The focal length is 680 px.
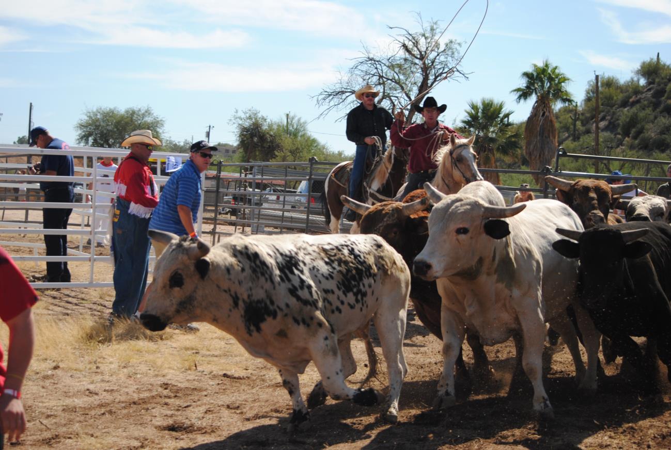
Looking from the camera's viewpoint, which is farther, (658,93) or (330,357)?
(658,93)

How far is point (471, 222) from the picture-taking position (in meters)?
5.45

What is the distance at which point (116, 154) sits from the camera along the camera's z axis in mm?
12047

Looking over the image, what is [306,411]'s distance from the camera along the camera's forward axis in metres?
5.06

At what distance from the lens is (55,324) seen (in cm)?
816

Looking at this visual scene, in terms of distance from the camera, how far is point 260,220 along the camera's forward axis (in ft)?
57.7

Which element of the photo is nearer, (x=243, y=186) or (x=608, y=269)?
(x=608, y=269)

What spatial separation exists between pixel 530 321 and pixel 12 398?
4.12 metres

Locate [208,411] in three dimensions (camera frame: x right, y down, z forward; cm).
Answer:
(-105, 155, 568)

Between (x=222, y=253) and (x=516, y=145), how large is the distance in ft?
88.1

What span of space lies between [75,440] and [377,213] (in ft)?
11.9

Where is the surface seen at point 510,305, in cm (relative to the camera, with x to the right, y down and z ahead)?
(146, 67, 569)

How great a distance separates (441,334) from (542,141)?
24.8m

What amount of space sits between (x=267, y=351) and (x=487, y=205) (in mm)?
2173

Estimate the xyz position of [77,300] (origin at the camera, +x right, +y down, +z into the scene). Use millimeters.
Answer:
(-3930, 1144, 10375)

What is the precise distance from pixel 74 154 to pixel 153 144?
2885 mm

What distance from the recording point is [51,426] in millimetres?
5172

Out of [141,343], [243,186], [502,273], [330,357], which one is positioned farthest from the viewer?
[243,186]

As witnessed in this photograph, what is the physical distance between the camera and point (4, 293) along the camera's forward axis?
2.75 m

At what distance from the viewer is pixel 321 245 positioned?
5266mm

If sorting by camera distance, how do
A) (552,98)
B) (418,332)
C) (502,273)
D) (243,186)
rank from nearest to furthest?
(502,273), (418,332), (243,186), (552,98)

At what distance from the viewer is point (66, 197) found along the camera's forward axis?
1105cm

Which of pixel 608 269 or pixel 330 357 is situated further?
pixel 608 269
